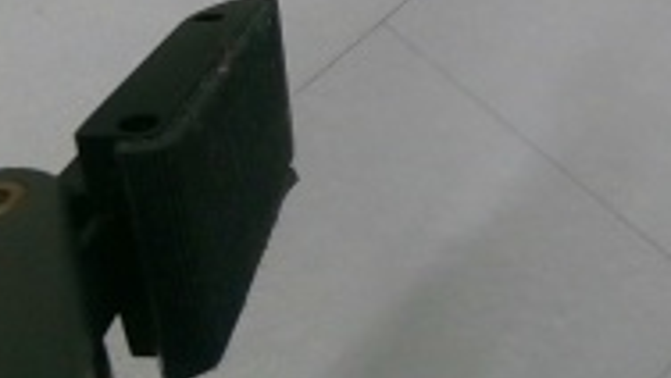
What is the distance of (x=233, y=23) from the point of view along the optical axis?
102mm

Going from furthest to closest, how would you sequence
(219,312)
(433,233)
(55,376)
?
1. (433,233)
2. (219,312)
3. (55,376)

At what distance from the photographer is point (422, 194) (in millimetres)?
155

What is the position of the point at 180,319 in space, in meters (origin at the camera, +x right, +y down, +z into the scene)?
(-0.016, 0.014, 0.091)

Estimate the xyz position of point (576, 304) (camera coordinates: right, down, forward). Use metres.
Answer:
(0.044, 0.022, 0.140)

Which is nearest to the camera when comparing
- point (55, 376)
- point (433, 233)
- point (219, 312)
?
point (55, 376)

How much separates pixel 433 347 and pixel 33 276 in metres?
0.084

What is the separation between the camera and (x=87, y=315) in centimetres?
7.3

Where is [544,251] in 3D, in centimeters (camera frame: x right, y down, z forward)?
(4.0, 1.2, 14.5)

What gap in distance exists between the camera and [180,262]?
0.285 feet

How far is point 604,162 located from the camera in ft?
0.490

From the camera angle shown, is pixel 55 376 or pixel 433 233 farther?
pixel 433 233

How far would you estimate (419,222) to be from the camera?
0.503 ft

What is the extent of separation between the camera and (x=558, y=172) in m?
0.151

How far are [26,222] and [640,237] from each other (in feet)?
0.349

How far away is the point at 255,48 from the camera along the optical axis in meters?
0.102

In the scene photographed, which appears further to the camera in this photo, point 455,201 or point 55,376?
point 455,201

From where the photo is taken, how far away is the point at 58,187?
87 mm

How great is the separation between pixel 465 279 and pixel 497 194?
18 millimetres

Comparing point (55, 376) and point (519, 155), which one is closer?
point (55, 376)

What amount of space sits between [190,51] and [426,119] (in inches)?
2.94

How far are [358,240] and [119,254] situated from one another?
7.3cm

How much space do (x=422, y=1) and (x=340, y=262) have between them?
0.063 m
